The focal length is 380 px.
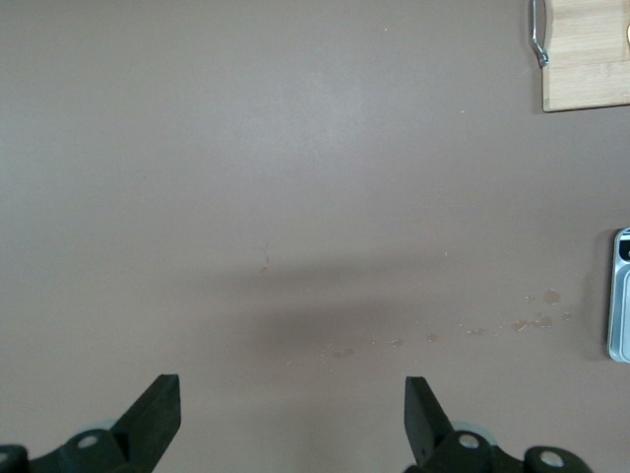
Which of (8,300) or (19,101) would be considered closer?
(19,101)

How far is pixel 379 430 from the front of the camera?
1.980ft

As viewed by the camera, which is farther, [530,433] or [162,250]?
[530,433]

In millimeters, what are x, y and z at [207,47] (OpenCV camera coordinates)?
(-151, -263, 516)

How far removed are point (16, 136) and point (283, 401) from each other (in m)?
0.550

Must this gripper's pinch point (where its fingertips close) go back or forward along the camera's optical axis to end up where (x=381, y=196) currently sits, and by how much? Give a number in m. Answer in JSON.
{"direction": "forward", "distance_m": 0.382}

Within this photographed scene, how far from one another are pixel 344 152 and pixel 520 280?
323 mm

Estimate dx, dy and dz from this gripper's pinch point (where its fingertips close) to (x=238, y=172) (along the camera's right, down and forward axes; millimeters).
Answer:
(-102, -159, 378)

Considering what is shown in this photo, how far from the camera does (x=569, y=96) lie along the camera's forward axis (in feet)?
1.692

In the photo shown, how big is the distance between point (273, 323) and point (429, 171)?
0.320m

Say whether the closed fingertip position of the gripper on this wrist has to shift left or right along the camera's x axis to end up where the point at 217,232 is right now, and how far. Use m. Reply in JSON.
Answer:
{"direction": "left", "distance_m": 0.137}

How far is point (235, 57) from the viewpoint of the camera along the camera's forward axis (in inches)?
20.39

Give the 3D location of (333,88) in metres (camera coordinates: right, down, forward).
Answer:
(0.021, -0.210, 0.524)

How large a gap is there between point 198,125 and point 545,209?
1.675 feet

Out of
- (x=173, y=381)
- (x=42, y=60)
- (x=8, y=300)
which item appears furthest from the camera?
(x=8, y=300)

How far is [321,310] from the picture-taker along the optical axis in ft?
1.882

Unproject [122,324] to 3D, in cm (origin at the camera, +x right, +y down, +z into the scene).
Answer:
(-29.9, 12.8, 57.9)

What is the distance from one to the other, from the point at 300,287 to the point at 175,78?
1.121 ft

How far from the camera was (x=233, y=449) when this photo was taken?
0.610 m

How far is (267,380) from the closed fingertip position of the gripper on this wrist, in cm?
46.0

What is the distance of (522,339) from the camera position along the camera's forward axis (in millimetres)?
578

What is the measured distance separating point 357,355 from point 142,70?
51.3cm

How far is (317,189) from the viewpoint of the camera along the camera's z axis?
54.6 centimetres

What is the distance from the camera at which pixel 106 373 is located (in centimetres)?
59.2

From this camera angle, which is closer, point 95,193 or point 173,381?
point 173,381

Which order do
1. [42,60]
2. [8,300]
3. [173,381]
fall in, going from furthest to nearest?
1. [8,300]
2. [42,60]
3. [173,381]

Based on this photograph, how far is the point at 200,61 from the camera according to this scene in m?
0.519
